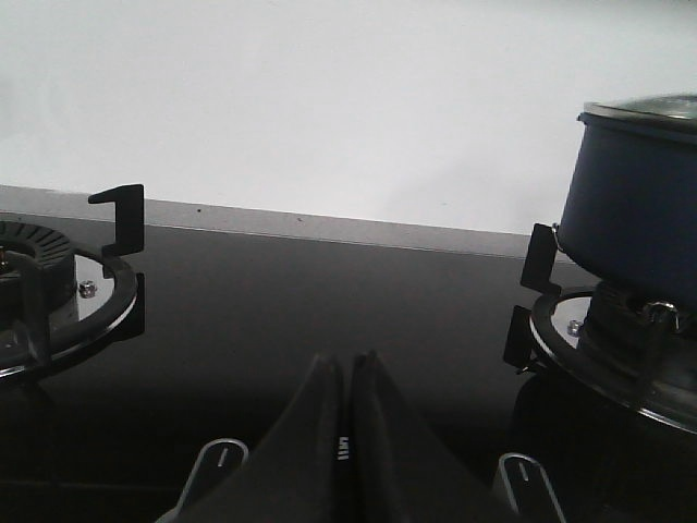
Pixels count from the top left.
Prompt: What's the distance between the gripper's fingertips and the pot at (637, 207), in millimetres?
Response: About 223 millimetres straight-line.

